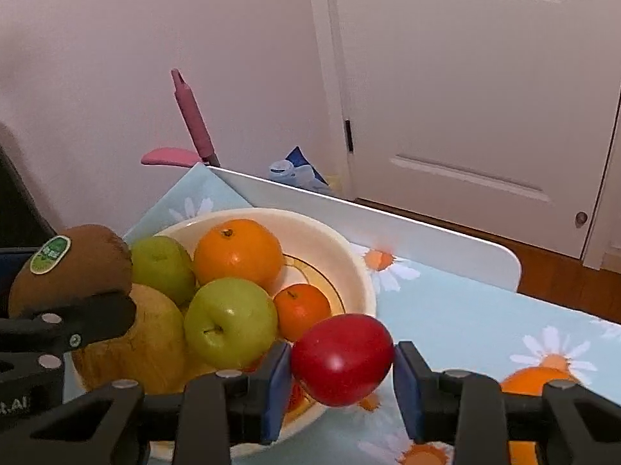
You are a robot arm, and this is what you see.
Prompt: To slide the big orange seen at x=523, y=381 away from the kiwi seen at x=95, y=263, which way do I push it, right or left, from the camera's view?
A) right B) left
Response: A

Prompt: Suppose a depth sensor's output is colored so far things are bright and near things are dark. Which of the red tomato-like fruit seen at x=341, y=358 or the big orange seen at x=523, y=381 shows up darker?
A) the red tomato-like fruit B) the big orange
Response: A

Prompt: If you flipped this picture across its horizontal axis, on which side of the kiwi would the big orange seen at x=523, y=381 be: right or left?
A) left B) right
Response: B

